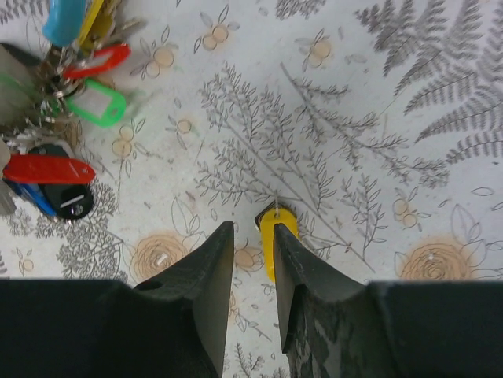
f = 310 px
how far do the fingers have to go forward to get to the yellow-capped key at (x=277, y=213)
About 28 millimetres
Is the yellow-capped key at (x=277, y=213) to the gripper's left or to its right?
Right
